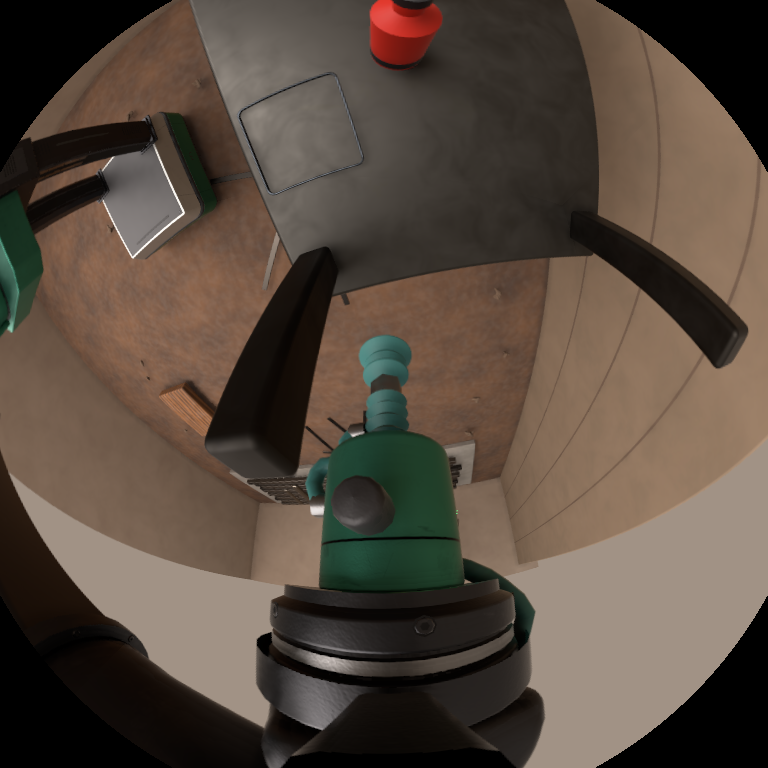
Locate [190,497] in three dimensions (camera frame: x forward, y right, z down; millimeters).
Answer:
(2473, -2424, 1422)

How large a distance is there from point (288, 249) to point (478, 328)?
1312 mm

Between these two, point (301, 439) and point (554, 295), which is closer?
point (301, 439)

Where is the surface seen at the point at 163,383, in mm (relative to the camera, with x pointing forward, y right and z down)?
(1646, -1817, -4)

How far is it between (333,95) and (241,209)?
101.2 centimetres

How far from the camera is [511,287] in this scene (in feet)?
4.046

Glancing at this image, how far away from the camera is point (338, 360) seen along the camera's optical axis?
1583mm

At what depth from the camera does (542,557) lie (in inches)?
65.63

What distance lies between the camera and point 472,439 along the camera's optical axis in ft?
7.784

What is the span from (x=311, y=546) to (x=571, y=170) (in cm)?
416.3

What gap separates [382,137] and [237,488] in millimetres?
4242

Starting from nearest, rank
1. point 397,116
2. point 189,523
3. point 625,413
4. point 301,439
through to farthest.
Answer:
point 301,439, point 397,116, point 625,413, point 189,523

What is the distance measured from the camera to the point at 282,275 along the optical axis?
3.775ft

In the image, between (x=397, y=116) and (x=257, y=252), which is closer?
(x=397, y=116)

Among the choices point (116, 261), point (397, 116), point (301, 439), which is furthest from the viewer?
point (116, 261)

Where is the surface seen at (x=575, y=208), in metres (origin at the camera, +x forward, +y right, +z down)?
(0.262, 0.291, -0.266)

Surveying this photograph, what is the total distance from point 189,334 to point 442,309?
1.548 metres

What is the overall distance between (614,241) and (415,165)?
0.269 m

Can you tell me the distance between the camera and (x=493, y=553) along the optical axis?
2.589m

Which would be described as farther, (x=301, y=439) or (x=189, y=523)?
(x=189, y=523)

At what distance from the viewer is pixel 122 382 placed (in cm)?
160.0

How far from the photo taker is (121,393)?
1708mm

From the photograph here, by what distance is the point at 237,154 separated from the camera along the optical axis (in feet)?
2.233
